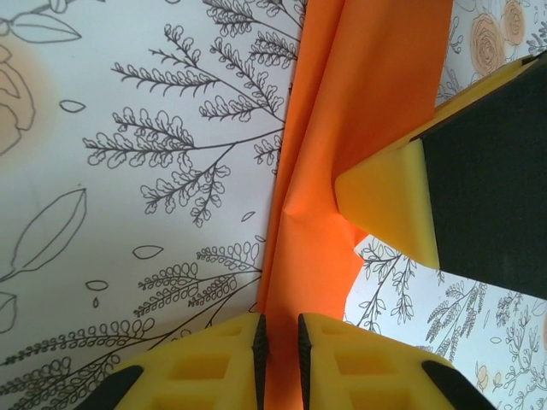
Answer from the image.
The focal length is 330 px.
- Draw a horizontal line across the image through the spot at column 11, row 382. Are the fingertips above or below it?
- The fingertips appear above the spot at column 11, row 382 in the image.
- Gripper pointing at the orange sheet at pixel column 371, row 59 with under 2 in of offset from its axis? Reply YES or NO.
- NO
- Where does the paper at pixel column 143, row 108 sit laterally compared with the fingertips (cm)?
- For the paper at pixel column 143, row 108: 3.4 cm to the left.
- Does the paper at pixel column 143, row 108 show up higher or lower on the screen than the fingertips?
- The paper at pixel column 143, row 108 is higher in the frame.
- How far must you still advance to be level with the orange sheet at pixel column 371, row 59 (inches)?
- 2.4 in forward.
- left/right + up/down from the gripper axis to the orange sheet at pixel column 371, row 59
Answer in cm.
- The sideways and vertical offset from the gripper's axis to the orange sheet at pixel column 371, row 59 is 3.2 cm to the right and 6.7 cm up.
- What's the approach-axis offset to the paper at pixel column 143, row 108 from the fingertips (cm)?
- Approximately 1.4 cm.
